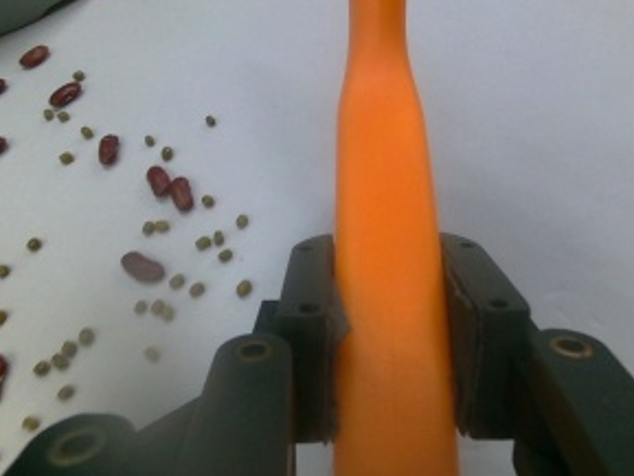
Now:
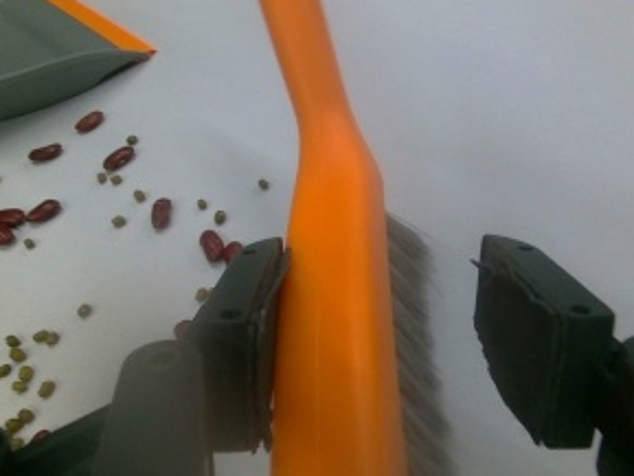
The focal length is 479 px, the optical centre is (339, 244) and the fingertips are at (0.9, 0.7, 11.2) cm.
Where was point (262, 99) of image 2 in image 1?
[211, 35]
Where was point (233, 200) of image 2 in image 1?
[180, 136]
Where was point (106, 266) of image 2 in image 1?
[54, 201]
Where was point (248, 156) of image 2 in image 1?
[196, 93]
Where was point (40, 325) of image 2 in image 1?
out of view
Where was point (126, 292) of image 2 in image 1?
[75, 227]
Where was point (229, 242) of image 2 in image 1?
[175, 177]
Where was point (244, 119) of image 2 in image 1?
[193, 55]
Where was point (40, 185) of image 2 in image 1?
out of view
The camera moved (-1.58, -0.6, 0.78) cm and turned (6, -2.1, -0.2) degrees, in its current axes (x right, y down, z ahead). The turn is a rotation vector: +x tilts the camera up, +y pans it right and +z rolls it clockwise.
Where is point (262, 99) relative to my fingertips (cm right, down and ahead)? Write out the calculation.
In image 1: (211, 35)
Lens distortion: small
Without the rotation = (211, 35) rotated by (-6, 2.1, 0.2) degrees = (235, 93)
Shift in x = 235 - 262 = -27 px
Pixels from centre = 235 - 339 = -104 px
Depth = (focal length · move right - pixels from centre · move ahead) / shift = (479 · (-1.58) - (-104) · 0.78) / (-27) = (-756.82 - (-81.12)) / (-27) = -675.7 / (-27) = 25.0 cm
Right of the camera = (x - centre x) · depth / focal length = (262 - 339) · 25.0 / 479 = -4.0 cm
Down from the camera = (y - centre y) · depth / focal length = (99 - 244) · 25.0 / 479 = -7.6 cm
Offset = (right, down, depth) - fingertips = (-4.0, -7.6, 25.0) - (0.9, 0.7, 11.2) = (-4.9, -8.3, 13.8) cm
Between the fingers? no
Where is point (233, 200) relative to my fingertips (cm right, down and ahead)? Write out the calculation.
In image 1: (180, 136)
Lens distortion: small
Without the rotation = (180, 136) rotated by (-6, 2.1, 0.2) degrees = (202, 188)
Shift in x = 202 - 233 = -31 px
Pixels from centre = 202 - 339 = -137 px
Depth = (focal length · move right - pixels from centre · move ahead) / shift = (479 · (-1.58) - (-137) · 0.78) / (-31) = (-756.82 - (-106.86)) / (-31) = -649.96 / (-31) = 21.0 cm
Right of the camera = (x - centre x) · depth / focal length = (233 - 339) · 21.0 / 479 = -4.6 cm
Down from the camera = (y - centre y) · depth / focal length = (200 - 244) · 21.0 / 479 = -1.9 cm
Offset = (right, down, depth) - fingertips = (-4.6, -1.9, 21.0) - (0.9, 0.7, 11.2) = (-5.5, -2.6, 9.8) cm
Between the fingers? no
